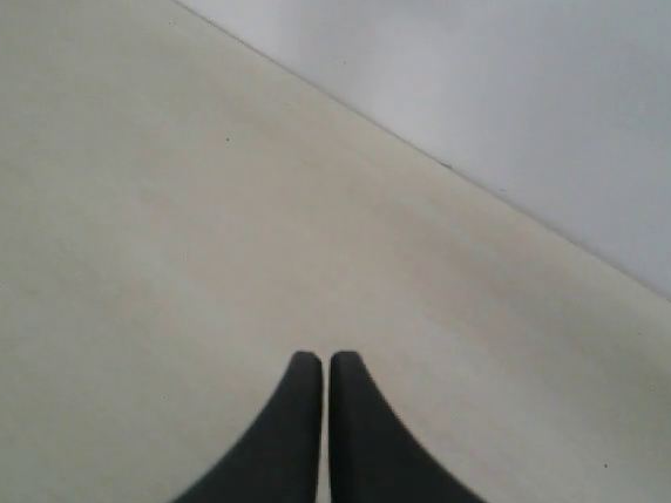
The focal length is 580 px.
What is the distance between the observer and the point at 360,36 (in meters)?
0.524

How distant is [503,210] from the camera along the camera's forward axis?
1.672 feet

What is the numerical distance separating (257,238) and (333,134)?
0.557 ft

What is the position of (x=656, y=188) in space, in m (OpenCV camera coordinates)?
(0.238, -0.047, 0.432)

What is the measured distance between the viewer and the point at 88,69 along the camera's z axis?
1.633 feet

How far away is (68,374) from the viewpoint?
297mm

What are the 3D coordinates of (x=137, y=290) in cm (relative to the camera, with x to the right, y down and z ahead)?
(-11.8, 2.3, 34.6)

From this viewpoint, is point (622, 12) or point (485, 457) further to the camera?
point (622, 12)

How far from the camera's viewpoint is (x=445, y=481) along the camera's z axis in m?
0.073

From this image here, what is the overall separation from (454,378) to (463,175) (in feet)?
0.754

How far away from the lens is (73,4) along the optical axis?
22.60 inches

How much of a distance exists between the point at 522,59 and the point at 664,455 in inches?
11.49

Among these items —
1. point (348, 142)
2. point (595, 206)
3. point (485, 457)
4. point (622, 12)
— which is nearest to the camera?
point (485, 457)

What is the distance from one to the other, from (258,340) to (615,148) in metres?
0.302

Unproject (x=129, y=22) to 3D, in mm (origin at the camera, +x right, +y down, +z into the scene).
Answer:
(-205, -228, 576)

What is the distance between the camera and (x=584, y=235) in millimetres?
486

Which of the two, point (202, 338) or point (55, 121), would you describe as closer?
point (202, 338)

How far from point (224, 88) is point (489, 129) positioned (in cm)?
24.4

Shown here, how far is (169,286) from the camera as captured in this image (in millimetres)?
354

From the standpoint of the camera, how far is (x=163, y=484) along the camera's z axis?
10.59 inches

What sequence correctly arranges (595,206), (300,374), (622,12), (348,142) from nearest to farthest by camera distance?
(300,374), (622,12), (595,206), (348,142)

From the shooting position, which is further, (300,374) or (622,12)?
(622,12)

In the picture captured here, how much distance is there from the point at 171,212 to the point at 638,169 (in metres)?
0.343
